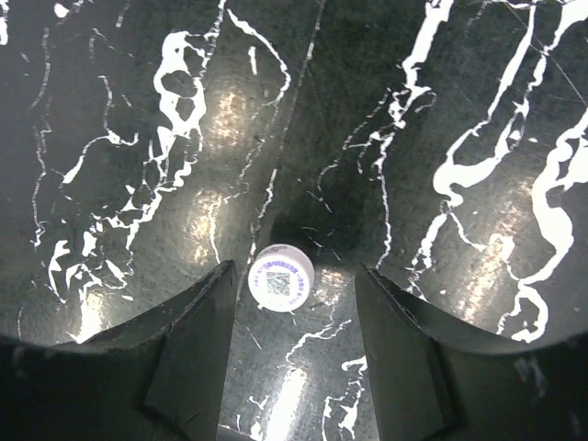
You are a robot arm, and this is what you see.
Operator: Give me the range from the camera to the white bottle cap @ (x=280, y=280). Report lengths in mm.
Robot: 165 mm.
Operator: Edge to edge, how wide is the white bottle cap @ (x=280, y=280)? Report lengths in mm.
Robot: 29 mm.
